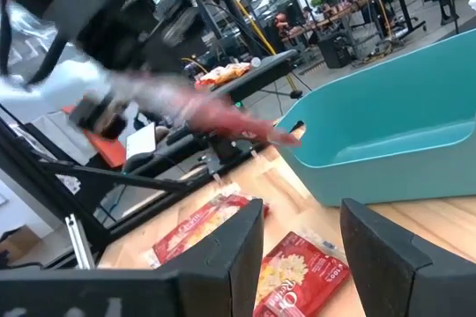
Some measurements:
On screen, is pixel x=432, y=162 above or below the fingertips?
In the picture, pixel x=432, y=162 is above the fingertips.
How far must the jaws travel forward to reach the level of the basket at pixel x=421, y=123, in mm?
Around 318 millimetres forward.
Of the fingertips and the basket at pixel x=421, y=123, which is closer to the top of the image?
The basket at pixel x=421, y=123 is closer to the top edge than the fingertips.
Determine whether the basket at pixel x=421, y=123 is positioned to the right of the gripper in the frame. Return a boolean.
True
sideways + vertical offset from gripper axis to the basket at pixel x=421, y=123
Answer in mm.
Go 206 millimetres right and 43 millimetres down.
